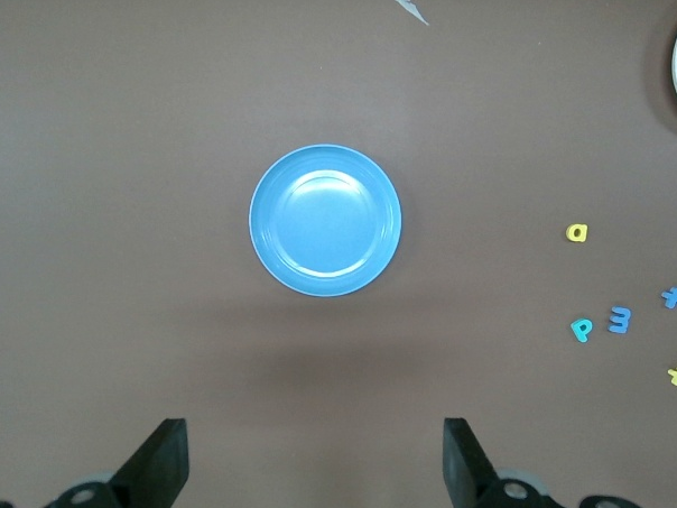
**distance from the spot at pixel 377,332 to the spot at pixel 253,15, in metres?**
Around 0.446 m

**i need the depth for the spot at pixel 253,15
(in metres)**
Around 0.555 m

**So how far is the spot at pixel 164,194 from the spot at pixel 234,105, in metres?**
Around 0.150 m

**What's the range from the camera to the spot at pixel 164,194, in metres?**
Around 0.581 m

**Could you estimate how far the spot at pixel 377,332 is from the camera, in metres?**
Around 0.607 m

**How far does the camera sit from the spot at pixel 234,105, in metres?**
Around 0.568 m

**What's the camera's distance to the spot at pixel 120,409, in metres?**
Around 0.618 m

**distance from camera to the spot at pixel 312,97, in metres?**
Around 0.568 m

